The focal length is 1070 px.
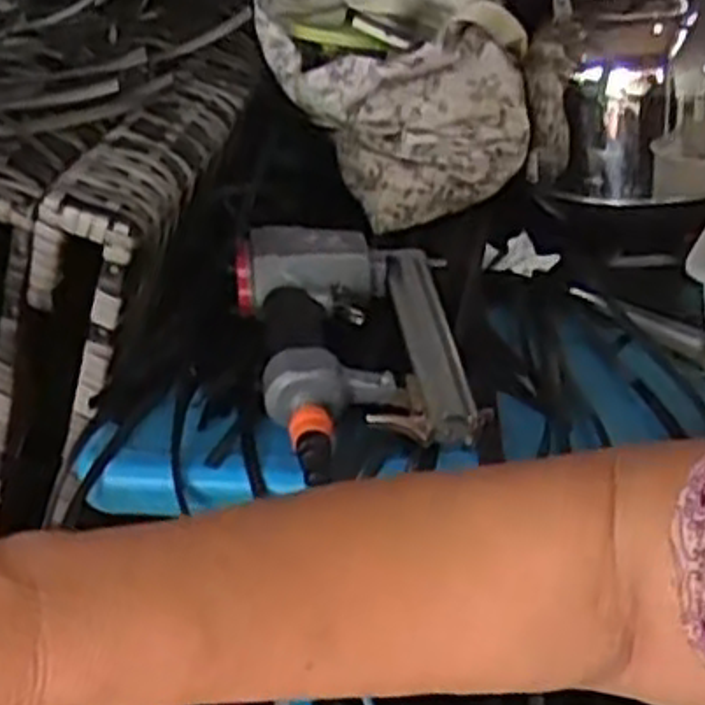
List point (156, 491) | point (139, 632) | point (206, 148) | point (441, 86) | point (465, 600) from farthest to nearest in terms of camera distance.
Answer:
point (441, 86)
point (206, 148)
point (156, 491)
point (465, 600)
point (139, 632)

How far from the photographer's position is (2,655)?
281mm

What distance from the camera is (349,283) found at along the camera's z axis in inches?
32.49

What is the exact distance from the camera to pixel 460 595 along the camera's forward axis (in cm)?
34.5

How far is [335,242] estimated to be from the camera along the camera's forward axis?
829mm

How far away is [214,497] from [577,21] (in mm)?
499

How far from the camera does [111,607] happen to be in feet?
0.986

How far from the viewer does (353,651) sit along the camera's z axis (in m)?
0.334

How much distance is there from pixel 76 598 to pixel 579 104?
78.5 centimetres

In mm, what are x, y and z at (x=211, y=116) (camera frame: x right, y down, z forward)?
(-109, -182, 849)

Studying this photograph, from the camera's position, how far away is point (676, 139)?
114.6 cm

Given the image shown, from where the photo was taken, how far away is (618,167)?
1.078 metres

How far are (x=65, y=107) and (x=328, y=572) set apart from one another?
0.558 meters

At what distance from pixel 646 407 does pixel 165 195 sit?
353 millimetres

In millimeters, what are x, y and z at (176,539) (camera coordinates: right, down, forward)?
(-54, 57, 326)

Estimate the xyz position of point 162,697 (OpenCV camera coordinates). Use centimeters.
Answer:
(-5.5, 10.0, 30.8)

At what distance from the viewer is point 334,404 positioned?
0.707 meters

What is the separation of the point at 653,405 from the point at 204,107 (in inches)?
16.24

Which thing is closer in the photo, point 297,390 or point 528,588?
point 528,588

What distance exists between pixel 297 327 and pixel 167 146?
6.32 inches

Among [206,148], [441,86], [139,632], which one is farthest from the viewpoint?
[441,86]

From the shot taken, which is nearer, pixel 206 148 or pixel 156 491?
pixel 156 491

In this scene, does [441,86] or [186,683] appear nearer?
[186,683]
